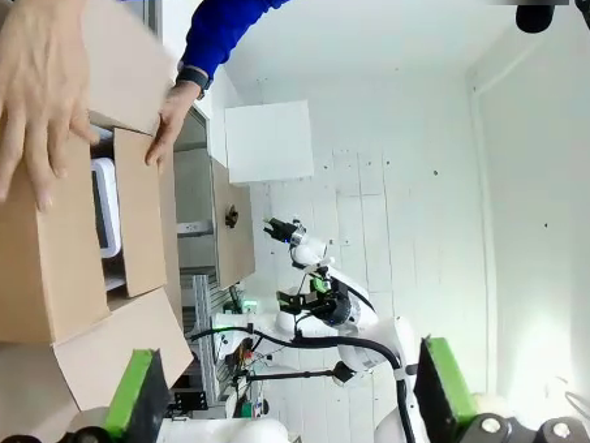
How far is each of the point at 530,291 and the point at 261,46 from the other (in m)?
2.210

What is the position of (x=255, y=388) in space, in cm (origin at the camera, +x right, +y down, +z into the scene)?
(-20.5, 92.3, 249.3)

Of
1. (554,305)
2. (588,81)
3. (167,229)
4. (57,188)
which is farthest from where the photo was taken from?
(554,305)

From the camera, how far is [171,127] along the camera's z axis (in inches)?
30.14

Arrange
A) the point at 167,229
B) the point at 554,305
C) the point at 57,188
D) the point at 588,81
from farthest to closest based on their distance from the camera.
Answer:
the point at 554,305
the point at 588,81
the point at 167,229
the point at 57,188

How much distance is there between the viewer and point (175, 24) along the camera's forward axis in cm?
124.5

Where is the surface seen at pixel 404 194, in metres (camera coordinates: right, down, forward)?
(0.779, -0.186, 3.302)

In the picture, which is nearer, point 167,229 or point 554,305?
point 167,229

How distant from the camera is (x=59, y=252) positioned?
42.5cm

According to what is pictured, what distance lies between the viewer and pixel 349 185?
3323 millimetres

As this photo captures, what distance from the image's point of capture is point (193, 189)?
9.086ft

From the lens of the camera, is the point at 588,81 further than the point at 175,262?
Yes

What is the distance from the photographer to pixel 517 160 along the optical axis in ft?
8.881

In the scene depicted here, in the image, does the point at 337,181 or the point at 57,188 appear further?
the point at 337,181

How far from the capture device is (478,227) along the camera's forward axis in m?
3.280

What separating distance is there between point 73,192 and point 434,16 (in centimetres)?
252.5

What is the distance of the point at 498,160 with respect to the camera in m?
2.996

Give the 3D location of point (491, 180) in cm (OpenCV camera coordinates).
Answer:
(139.5, -28.1, 314.8)

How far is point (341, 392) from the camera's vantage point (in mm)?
3257

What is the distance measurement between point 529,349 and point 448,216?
3.671ft

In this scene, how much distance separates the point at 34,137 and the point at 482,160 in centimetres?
333.2

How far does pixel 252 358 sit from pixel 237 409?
0.421 meters

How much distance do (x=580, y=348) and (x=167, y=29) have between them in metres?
2.281
